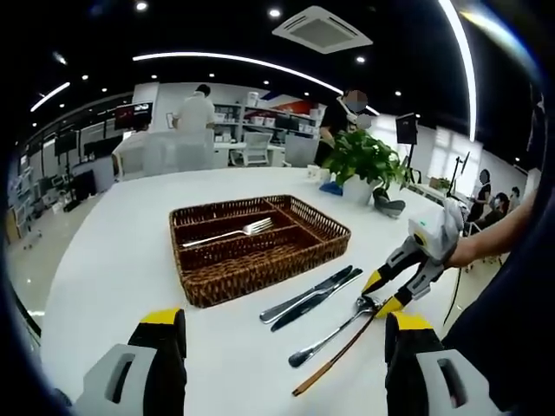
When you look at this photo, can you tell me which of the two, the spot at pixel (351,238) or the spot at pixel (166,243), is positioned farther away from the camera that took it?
The spot at pixel (351,238)
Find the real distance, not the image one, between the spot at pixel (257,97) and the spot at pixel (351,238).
4658 mm
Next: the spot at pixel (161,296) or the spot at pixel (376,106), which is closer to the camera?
The spot at pixel (161,296)
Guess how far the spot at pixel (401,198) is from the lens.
1034 mm
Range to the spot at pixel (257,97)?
3736 mm
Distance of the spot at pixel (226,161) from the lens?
2617 mm
